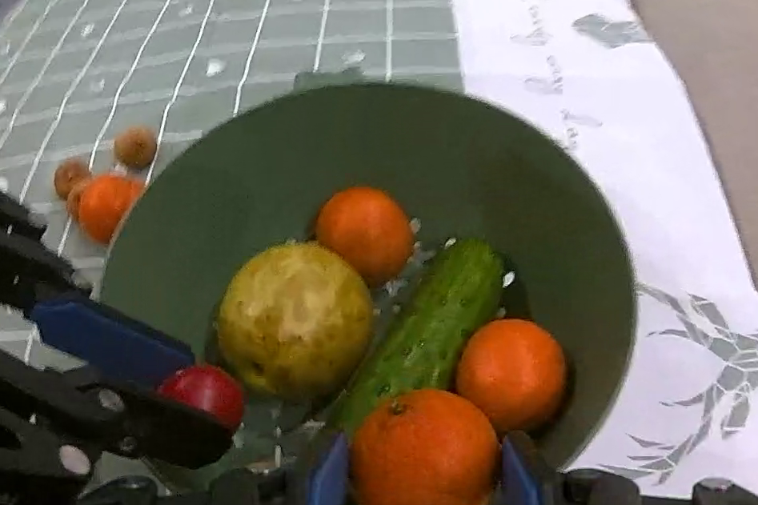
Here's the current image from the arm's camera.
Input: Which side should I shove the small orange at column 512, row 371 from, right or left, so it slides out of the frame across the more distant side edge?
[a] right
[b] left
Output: a
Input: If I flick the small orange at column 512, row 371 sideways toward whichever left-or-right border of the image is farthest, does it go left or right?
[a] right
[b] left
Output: b
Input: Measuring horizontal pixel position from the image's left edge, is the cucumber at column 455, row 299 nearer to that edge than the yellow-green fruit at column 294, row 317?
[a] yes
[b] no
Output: b
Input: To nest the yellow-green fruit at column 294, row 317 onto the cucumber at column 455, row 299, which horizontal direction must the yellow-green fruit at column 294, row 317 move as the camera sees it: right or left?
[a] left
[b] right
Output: b
